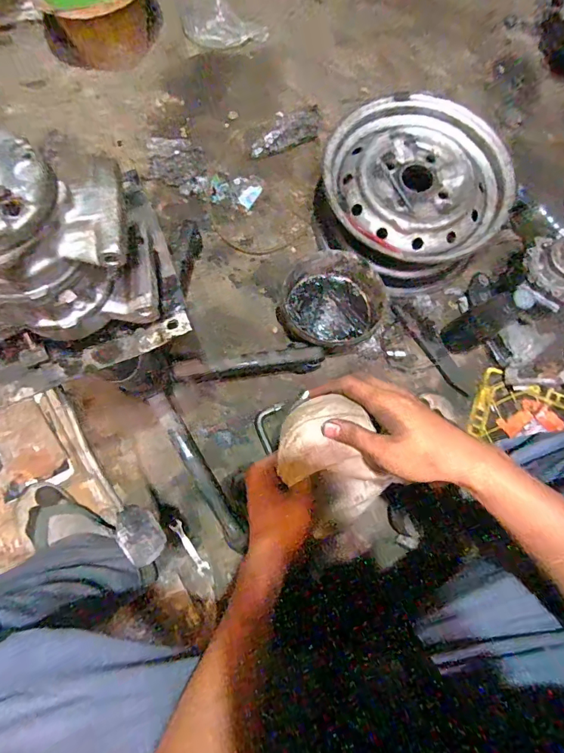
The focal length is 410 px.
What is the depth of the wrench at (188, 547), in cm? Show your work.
Opposite edges: (172, 520), (207, 575)
Physical size across the view: about 11.6 cm
Size in pixels = sqrt((207 - 172)^2 + (575 - 520)^2) = 65 px
Depth = focal length * physical size / size in pixels = 410 * 11.6 / 65 = 73.2 cm
